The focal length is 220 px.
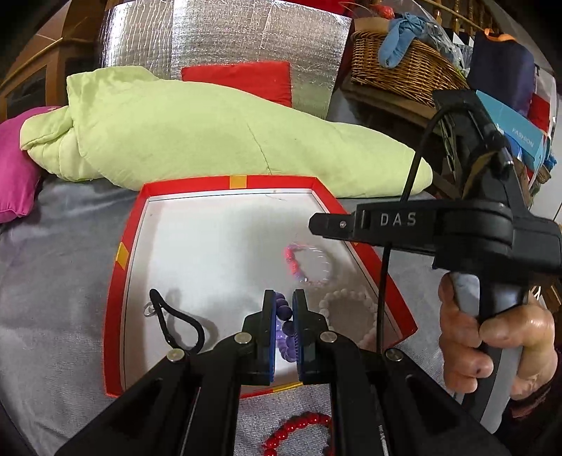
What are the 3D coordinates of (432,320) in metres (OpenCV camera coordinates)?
(0.186, 0.097, 0.203)

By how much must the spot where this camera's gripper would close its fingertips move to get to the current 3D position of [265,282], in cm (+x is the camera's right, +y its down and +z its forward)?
(-1.4, 0.6, 7.9)

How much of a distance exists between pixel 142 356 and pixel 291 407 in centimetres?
12.8

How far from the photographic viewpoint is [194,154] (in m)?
0.26

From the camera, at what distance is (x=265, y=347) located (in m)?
0.07

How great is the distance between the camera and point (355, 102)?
0.85 metres

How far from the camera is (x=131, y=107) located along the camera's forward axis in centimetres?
19.7

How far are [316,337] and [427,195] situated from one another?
1.872 ft

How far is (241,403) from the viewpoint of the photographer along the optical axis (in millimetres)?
128

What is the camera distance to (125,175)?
23.2 cm

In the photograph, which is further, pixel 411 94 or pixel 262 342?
pixel 411 94

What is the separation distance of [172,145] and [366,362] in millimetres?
296

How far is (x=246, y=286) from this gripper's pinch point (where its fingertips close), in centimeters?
7.9

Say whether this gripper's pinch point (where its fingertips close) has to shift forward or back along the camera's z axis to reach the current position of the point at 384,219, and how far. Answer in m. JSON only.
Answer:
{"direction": "back", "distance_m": 0.033}

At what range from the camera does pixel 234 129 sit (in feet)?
0.85

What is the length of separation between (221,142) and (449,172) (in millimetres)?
870

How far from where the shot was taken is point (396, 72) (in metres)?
0.44

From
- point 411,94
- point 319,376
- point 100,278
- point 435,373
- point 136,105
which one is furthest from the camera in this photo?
point 411,94

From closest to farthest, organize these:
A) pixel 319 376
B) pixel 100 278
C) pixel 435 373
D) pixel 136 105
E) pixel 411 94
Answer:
pixel 319 376 < pixel 435 373 < pixel 100 278 < pixel 136 105 < pixel 411 94

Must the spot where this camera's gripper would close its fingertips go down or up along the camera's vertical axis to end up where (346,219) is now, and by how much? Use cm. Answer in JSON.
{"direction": "up", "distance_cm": 5.0}

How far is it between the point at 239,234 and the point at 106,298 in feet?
0.56

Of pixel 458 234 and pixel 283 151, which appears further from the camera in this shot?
pixel 283 151

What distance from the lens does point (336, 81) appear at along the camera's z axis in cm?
74.1

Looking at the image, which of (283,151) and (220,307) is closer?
(220,307)

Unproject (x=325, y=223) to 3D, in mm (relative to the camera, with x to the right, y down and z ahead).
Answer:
(35, -14, 167)

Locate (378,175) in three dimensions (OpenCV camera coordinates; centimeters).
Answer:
(18.1, -12.1, 35.8)

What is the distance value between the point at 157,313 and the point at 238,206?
0.18 meters
